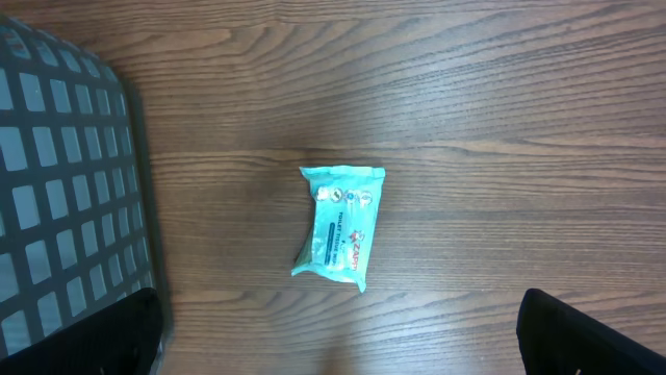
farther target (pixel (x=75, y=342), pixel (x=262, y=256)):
pixel (x=262, y=256)
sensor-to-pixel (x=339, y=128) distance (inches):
14
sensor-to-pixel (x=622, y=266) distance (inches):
14
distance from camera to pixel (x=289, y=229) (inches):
15
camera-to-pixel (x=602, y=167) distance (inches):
13
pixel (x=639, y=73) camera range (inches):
12
